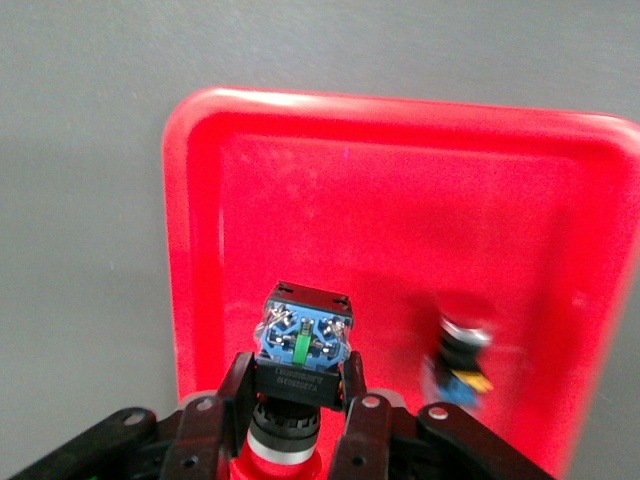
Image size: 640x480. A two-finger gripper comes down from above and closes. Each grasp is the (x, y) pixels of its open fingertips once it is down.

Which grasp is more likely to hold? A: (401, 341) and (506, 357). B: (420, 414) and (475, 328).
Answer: A

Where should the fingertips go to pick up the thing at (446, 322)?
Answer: [[414, 347], [491, 358]]

